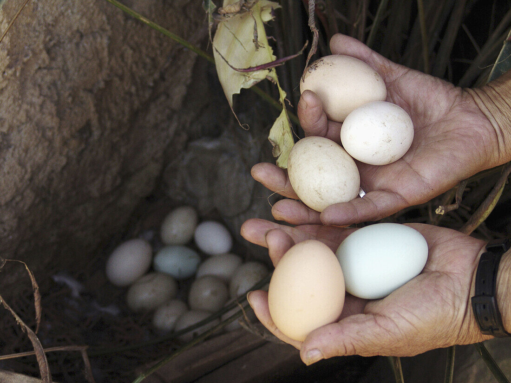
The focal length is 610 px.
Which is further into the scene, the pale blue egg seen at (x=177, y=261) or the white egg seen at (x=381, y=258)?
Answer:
The pale blue egg.
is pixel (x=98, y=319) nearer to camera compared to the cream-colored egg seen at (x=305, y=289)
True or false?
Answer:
False.
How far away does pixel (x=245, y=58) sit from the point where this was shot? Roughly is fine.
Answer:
47 centimetres.
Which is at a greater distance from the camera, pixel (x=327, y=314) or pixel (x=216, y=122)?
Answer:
Pixel (x=216, y=122).
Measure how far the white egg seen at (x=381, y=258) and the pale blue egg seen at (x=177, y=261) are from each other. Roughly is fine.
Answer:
32 centimetres.
